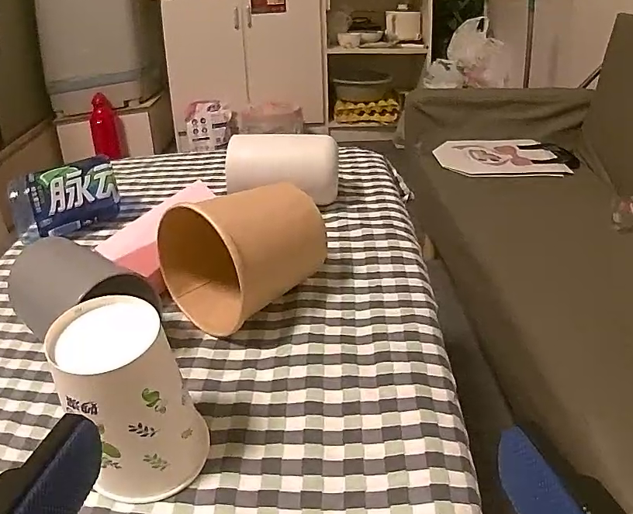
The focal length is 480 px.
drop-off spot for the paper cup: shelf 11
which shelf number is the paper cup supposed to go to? the paper cup should go to shelf 11.
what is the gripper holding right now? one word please nothing
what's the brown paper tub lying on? it's lying on the checked tablecloth.
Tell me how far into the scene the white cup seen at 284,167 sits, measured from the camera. 42.8 centimetres.
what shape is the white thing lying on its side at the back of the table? it's shaped like a cylinder with rounded edges.
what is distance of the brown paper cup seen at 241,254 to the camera 26.3 centimetres.
